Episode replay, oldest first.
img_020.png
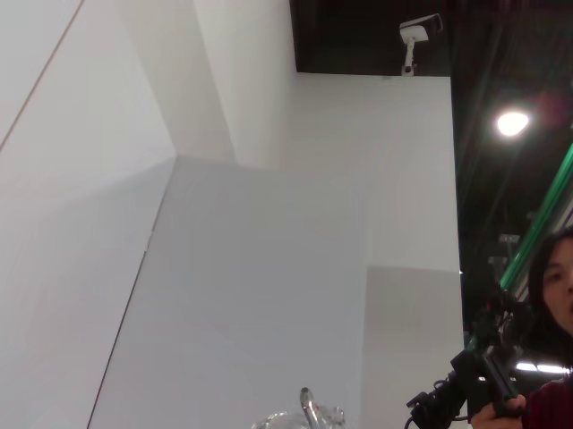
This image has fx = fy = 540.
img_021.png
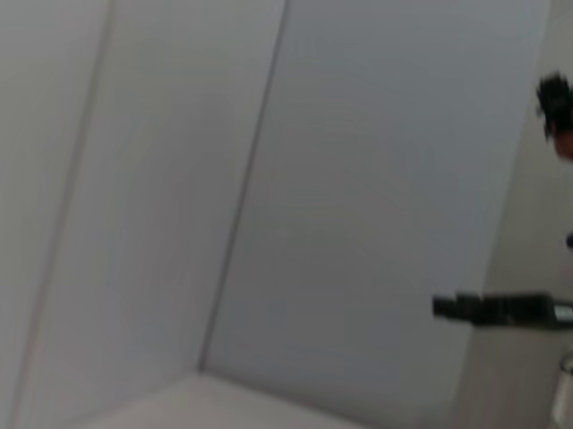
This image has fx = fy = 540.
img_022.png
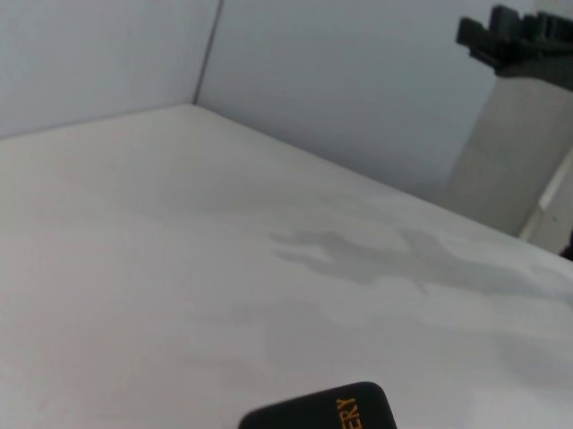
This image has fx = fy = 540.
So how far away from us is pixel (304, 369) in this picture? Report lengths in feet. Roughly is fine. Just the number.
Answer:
1
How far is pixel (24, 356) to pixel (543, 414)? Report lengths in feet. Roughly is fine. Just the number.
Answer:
1
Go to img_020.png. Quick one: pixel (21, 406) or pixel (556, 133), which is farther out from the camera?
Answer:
pixel (556, 133)
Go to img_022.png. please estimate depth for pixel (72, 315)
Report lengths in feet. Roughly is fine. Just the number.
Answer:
1
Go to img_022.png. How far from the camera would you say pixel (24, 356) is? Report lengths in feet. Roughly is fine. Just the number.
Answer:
1
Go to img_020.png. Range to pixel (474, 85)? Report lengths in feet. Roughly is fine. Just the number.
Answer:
13
